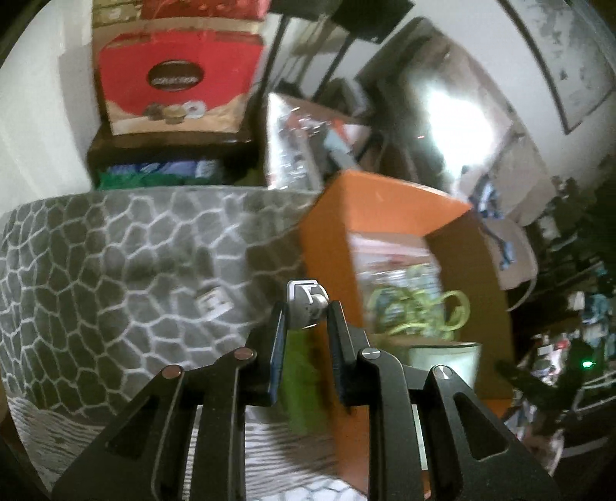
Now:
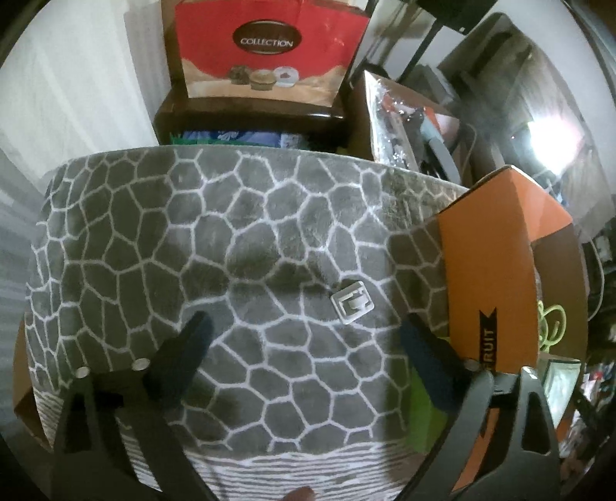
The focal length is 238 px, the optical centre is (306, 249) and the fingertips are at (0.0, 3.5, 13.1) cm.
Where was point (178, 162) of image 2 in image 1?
[91, 207]
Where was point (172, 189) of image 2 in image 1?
[88, 228]
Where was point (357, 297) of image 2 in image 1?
[209, 299]
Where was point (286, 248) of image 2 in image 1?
[162, 266]
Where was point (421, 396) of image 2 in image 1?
[289, 384]
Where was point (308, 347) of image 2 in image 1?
[183, 339]
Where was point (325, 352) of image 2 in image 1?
[195, 343]
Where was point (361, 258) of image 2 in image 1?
[220, 268]
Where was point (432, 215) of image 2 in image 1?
[292, 225]
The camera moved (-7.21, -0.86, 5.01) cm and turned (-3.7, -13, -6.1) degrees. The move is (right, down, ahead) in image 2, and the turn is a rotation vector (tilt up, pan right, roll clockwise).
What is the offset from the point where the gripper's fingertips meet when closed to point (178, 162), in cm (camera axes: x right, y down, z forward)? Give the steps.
Same point in image 1: (91, 207)
Lens distortion: too large to triangulate
Estimated depth: about 16.2 cm
Right of the camera: about -10.2 cm
Down from the camera: about -6.9 cm
Offset = (right, down, depth) - fingertips = (-10.2, -6.9, 16.2) - (0.0, 3.5, 13.1) = (-10.2, -10.4, 3.1) cm
Between the fingers? no
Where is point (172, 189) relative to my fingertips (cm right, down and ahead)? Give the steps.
Same point in image 1: (88, 228)
Lens distortion: too large to triangulate
Estimated depth: about 15.5 cm
Right of the camera: about -10.0 cm
Down from the camera: about -4.4 cm
Offset = (right, down, depth) - fingertips = (-10.0, -4.4, 15.5) - (0.0, 3.5, 13.1) = (-10.0, -7.9, 2.4) cm
Between the fingers? no
